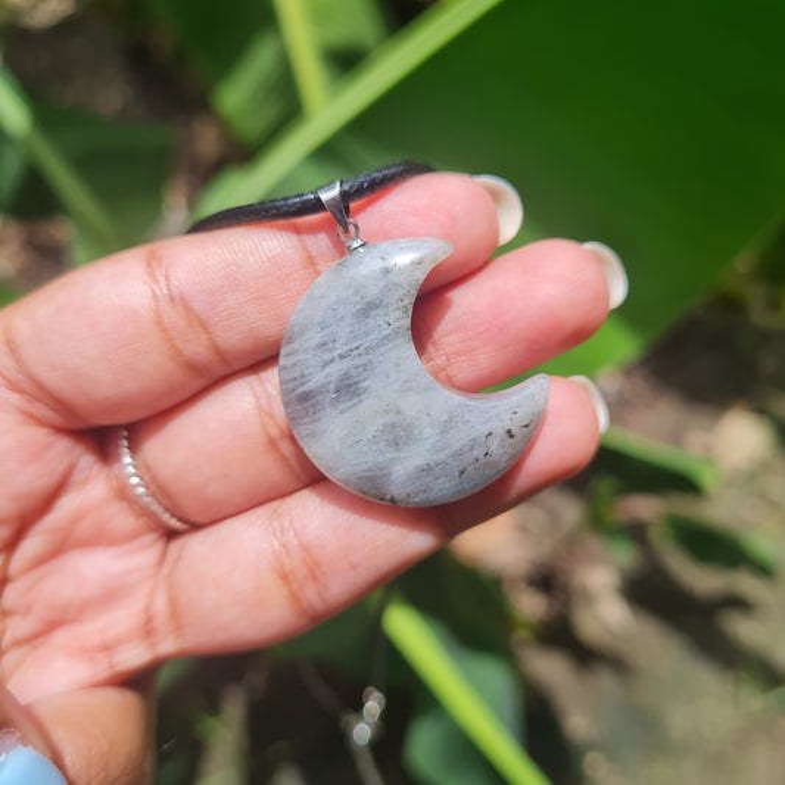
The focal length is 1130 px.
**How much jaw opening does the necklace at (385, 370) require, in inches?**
1.5 in

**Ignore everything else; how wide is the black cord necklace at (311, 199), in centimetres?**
0.3 cm

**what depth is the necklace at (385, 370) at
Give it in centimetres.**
16.9 cm

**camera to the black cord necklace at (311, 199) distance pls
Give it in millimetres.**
165 mm

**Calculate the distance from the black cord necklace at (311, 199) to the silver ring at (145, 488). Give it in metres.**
0.055 m

